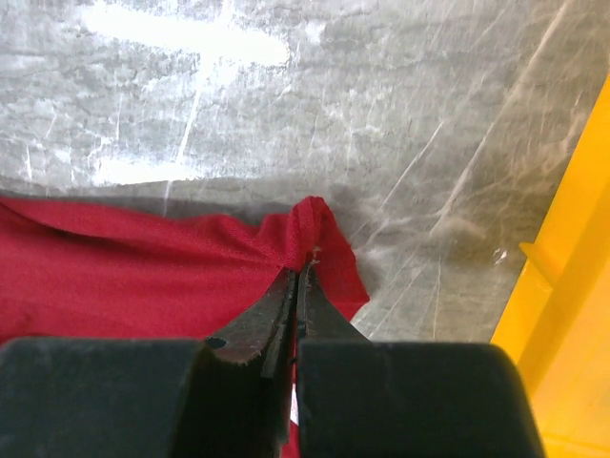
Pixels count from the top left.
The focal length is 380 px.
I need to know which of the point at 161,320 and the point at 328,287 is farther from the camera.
point at 161,320
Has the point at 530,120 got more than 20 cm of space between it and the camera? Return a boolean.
false
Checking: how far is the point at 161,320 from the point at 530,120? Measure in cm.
19.4
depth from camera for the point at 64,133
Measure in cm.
17.9
